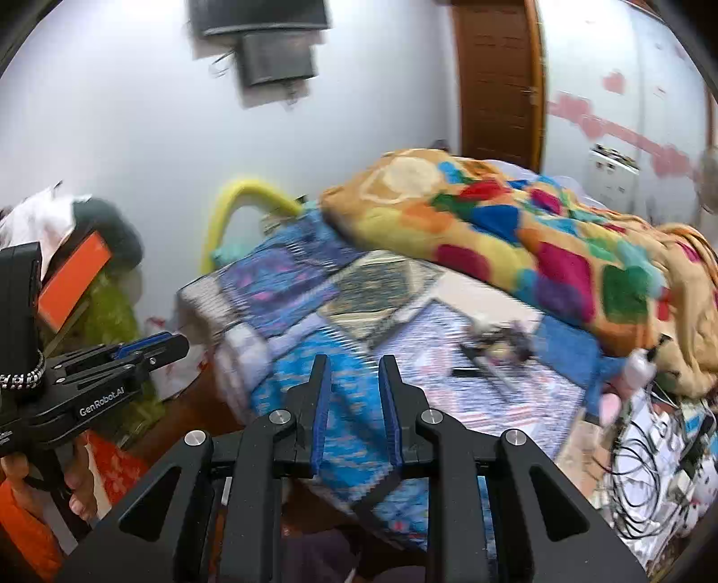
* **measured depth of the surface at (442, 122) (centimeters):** 228
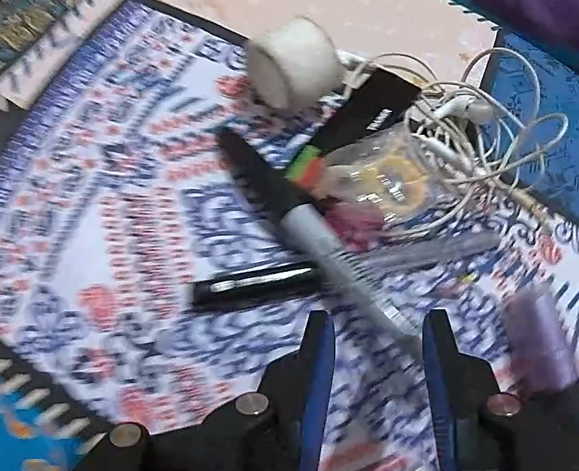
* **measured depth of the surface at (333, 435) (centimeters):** 14
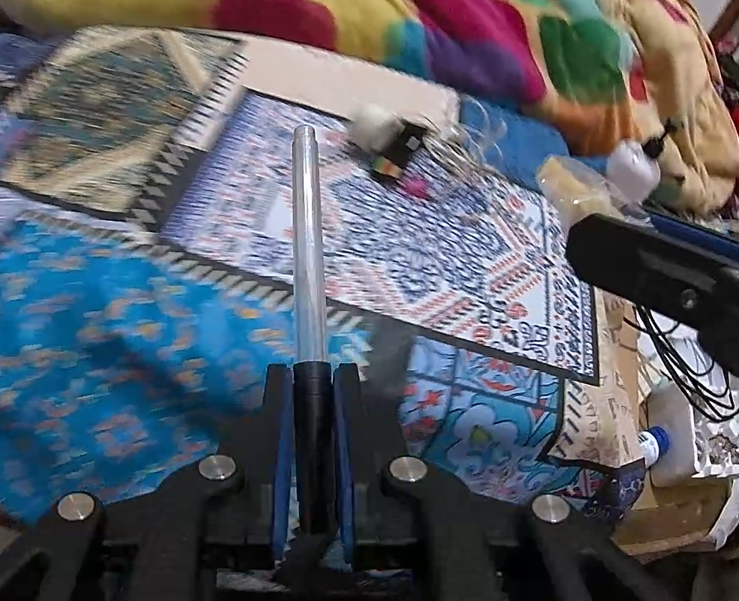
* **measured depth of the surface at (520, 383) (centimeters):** 30
